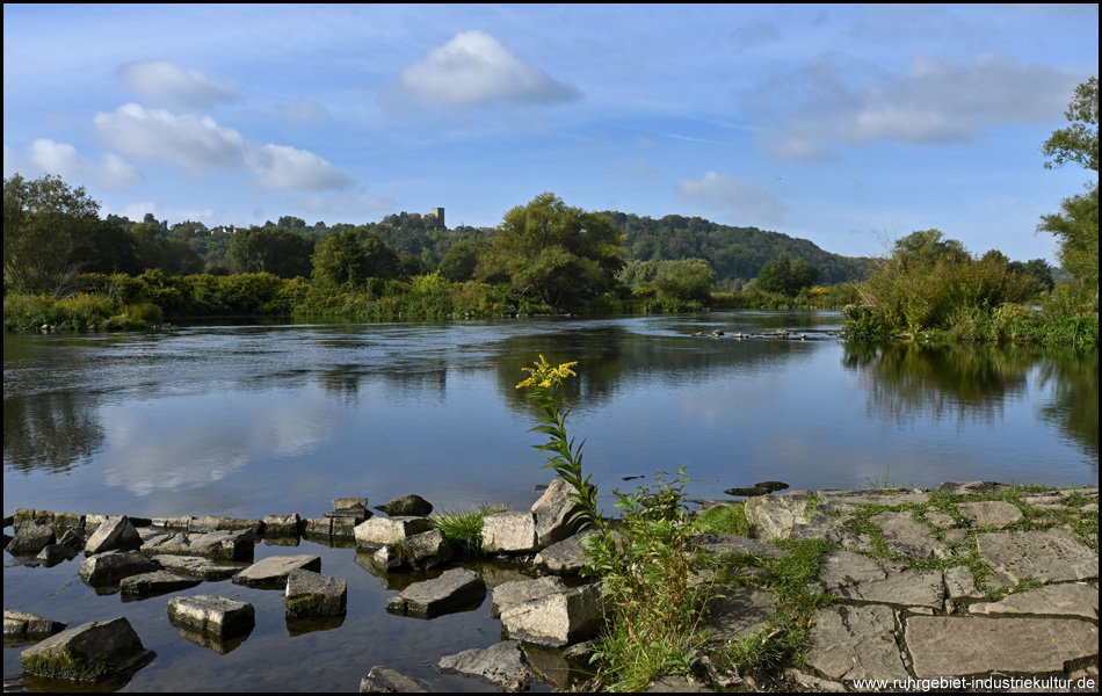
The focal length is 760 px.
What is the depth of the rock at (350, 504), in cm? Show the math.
Endpoints: (332, 504), (368, 503)
Real size ≈ 33.3 cm
Size in pixels = √((368 - 332)² + (504 - 503)²) = 36 px
Depth = focal length · real size / size in pixels = 760 · 33.3 / 36 = 703.0 cm
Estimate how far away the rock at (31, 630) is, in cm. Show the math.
Endpoints: (3, 626), (66, 626)
Real size ≈ 39.9 cm
Size in pixels = 66 - 3 = 63 px
Depth = focal length · real size / size in pixels = 760 · 39.9 / 63 = 481.3 cm
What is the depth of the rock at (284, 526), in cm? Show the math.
Endpoints: (263, 526), (301, 523)
Real size ≈ 33.3 cm
Size in pixels = √((301 - 263)² + (526 - 523)²) = 38 px
Depth = focal length · real size / size in pixels = 760 · 33.3 / 38 = 666.0 cm
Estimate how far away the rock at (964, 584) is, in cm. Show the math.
Endpoints: (948, 594), (984, 594)
Real size ≈ 20.4 cm
Size in pixels = 984 - 948 = 36 px
Depth = focal length · real size / size in pixels = 760 · 20.4 / 36 = 430.7 cm
